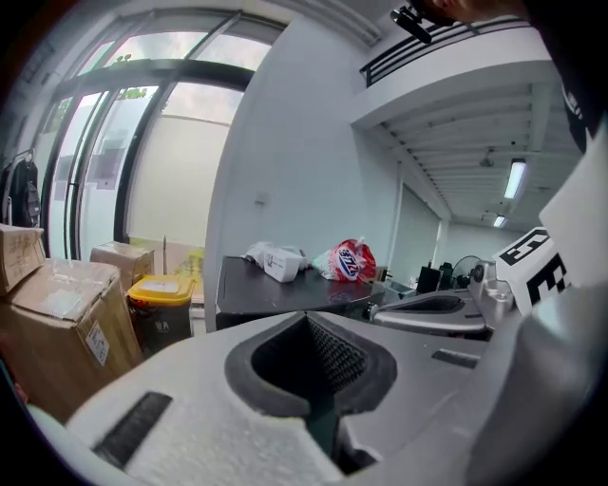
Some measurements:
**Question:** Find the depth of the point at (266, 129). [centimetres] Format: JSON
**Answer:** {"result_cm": 101}

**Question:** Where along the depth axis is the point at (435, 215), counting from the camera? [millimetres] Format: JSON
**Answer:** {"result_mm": 3585}

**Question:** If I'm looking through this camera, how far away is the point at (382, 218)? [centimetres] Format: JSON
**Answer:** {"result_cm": 190}

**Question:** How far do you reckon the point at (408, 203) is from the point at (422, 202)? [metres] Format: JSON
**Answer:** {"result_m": 0.96}

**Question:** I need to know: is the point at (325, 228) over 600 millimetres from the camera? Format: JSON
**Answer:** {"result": true}

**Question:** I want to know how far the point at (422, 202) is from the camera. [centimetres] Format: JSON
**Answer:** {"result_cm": 291}

